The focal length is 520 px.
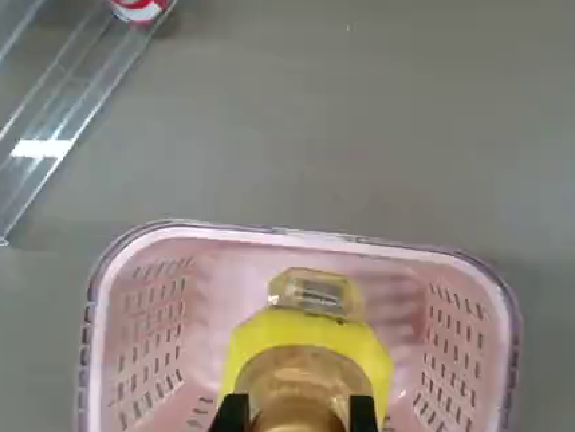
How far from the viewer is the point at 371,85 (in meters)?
0.519

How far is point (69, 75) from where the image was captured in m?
0.530

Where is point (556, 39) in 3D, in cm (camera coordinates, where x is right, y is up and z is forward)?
(26.8, 17.6, 50.8)

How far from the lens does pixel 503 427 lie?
342 mm

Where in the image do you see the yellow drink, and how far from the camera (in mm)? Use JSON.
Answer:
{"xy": [296, 357], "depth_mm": 167}

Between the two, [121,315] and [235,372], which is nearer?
[235,372]

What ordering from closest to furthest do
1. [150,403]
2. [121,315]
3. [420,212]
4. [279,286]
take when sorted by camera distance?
1. [279,286]
2. [121,315]
3. [150,403]
4. [420,212]

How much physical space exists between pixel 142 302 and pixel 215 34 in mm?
273

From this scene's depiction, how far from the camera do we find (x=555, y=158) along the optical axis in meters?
0.509

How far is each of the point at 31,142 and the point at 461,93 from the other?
1.399 feet

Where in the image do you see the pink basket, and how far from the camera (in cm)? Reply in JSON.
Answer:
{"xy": [471, 275], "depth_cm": 34.4}

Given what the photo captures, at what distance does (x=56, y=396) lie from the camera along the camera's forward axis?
0.538 meters

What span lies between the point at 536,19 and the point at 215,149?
0.344 m

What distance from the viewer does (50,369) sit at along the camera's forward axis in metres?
0.538

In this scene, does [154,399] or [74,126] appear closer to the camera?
[154,399]

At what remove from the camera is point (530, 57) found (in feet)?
1.672

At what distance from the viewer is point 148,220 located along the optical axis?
1.744 feet

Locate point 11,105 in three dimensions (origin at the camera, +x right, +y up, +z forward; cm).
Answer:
(-26.7, 10.6, 53.2)

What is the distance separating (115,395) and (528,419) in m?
0.408
